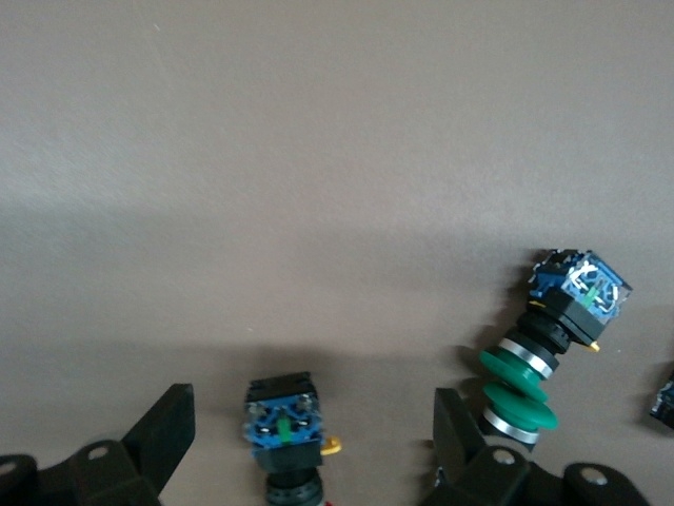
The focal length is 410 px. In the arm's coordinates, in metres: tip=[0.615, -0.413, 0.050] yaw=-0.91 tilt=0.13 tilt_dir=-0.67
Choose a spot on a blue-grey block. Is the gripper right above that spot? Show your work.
Blue-grey block: at (282, 427)
Where the gripper would land: (309, 379)
Offset right in the picture ≈ -0.014 m
Offset up in the picture ≈ -0.018 m
Picture right, in the arm's axes = (cos(yaw), sin(yaw)) = (cos(-0.91), sin(-0.91)) = (0.614, -0.790)
Picture up, in the arm's axes = (-sin(yaw), cos(yaw)) = (0.790, 0.614)
Move = offset right × picture right + offset up × picture up = -0.014 × (0.614, -0.790) + (-0.018) × (0.790, 0.614) = (-0.023, 0.000) m
Goal = tip + move = (0.615, -0.413) + (-0.023, 0.000) = (0.592, -0.413) m
Length of the move = √((-0.023)² + 0.000²) = 0.023 m
Lined up (within 0.02 m)? 0.023 ≥ 0.02, so no
